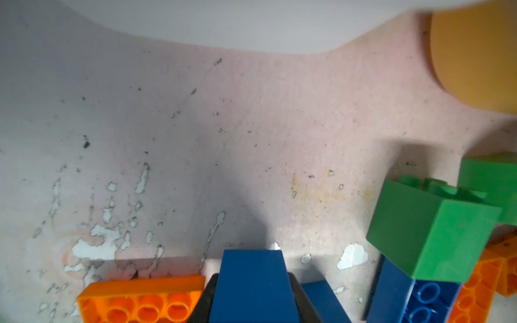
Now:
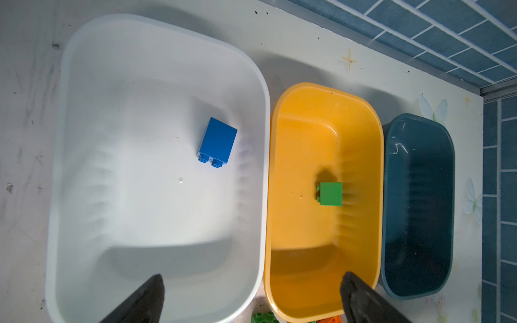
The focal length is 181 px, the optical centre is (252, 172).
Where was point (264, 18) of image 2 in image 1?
out of view
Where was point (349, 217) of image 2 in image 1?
out of view
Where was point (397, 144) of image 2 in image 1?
out of view
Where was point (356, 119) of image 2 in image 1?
out of view
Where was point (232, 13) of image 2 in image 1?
out of view
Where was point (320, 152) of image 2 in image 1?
out of view
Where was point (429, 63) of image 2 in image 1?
out of view
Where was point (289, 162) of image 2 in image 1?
out of view
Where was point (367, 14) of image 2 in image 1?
out of view
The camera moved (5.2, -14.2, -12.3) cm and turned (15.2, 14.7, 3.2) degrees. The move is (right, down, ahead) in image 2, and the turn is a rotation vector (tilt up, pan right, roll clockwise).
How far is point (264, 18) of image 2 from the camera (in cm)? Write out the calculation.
Same point in image 1: out of view, so can't triangulate
Depth ~ 25.0 cm
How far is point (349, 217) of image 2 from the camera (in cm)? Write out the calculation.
Same point in image 1: out of view, so can't triangulate
Depth ~ 26.8 cm
